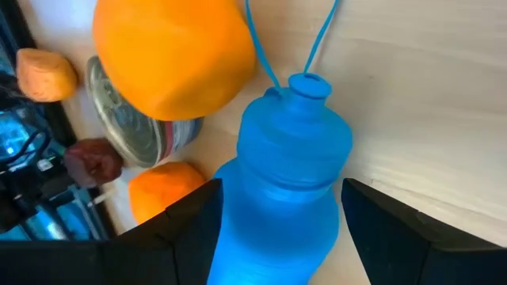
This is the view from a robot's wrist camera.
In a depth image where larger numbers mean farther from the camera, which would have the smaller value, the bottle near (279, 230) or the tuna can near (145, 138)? the bottle
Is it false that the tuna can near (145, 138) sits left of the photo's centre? no
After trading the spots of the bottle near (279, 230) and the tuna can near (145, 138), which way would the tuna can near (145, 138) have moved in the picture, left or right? right
